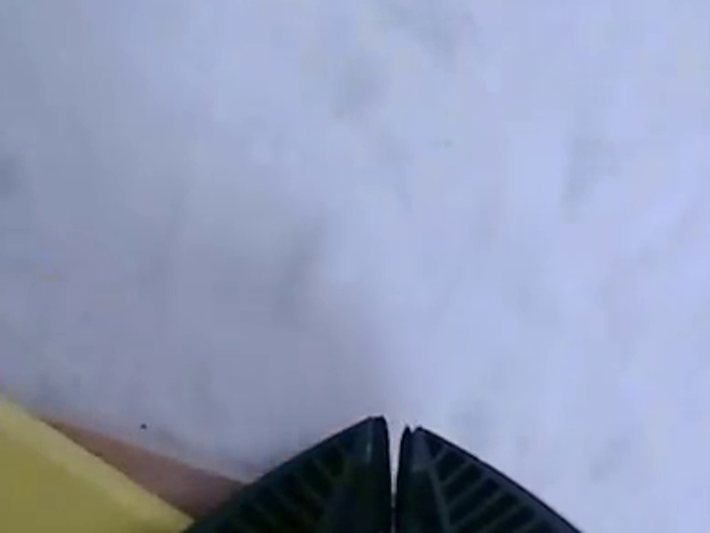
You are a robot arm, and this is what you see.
**Give an estimate of the distance between pixel (494, 99) and pixel (618, 361). Answer in cm. Leave out the unit.**
5

**What's the depth to pixel (102, 395)? Answer in cm. Leave out the unit.**
13

**how far between pixel (102, 395) and pixel (652, 22)
Answer in cm. Leave out the unit.**
10

**Camera-to-pixel (275, 144) range? Answer in cm. Leave out the unit.**
13

**Please report the distance between the lens and pixel (612, 90). Answer in cm. Leave out the unit.**
13

**Does pixel (618, 361) sit beyond the 23 cm mark from the camera? (yes/no)**
No.

**Camera distance of pixel (494, 99)? Answer in cm. Leave out the unit.**
13

**Length of the straight line joining pixel (20, 140) and pixel (612, 90)? Answer in cm. Leave out the unit.**
9

